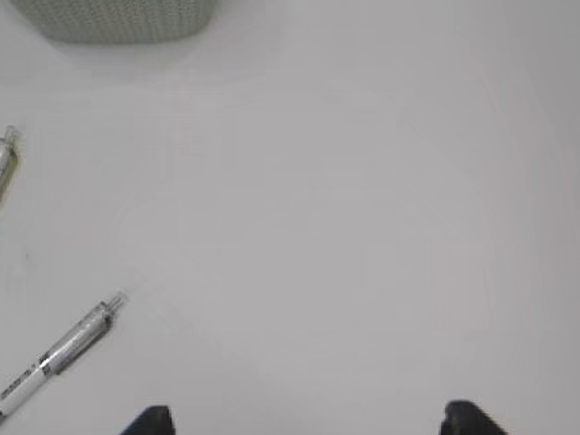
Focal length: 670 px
If someone blew on the grey pen at (93, 328) from the side facing away from the middle of the photo, which way would it drift in the image, left or right? Right.
If this photo were flipped left-to-right, on which side would the grey pen at (93, 328) appear, left or right? Right.
